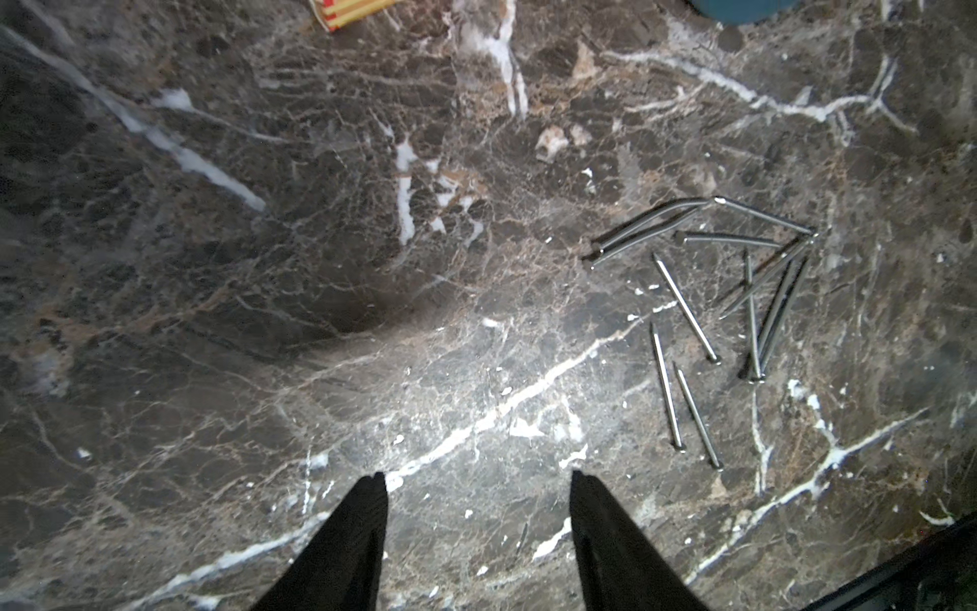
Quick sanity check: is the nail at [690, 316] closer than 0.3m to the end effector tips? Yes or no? Yes.
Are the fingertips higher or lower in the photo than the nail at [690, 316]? Lower.
